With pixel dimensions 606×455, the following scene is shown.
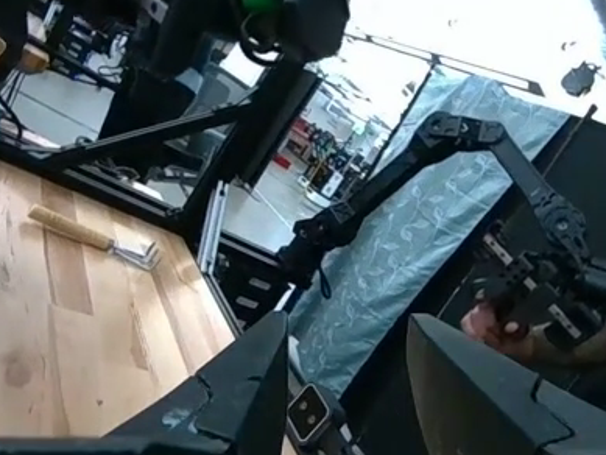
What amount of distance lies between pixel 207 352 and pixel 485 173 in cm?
187.0

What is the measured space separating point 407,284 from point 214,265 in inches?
65.90

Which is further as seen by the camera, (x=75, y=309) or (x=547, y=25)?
(x=547, y=25)

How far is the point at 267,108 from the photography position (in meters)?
0.781

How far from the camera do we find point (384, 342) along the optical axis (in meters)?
2.472

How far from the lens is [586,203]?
189.1cm

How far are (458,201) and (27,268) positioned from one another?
1.962m

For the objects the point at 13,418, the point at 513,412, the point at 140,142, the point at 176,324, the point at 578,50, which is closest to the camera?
the point at 513,412

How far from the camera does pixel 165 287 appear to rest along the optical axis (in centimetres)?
61.8

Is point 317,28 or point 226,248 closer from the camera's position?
point 317,28

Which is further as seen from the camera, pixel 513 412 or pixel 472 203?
pixel 472 203

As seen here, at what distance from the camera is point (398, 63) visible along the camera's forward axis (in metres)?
4.193

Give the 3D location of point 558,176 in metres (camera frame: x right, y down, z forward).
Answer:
(1.021, -0.201, 2.023)

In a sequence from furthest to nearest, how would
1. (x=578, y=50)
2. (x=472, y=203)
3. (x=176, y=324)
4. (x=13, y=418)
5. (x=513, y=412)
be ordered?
(x=578, y=50) > (x=472, y=203) > (x=176, y=324) > (x=13, y=418) > (x=513, y=412)

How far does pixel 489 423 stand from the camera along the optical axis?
6.6cm

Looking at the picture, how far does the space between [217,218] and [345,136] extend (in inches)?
143.50

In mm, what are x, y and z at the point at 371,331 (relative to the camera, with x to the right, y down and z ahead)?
(329, 499, 2409)

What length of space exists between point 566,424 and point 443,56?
4.363 meters

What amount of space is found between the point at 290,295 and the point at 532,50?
142.56 inches

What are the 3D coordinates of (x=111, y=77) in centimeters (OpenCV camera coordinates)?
(-73.9, -57.8, 196.5)

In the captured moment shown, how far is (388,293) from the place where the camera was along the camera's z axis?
233.7 cm

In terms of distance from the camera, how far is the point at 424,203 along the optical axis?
2.298m

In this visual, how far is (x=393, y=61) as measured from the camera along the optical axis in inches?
165.49
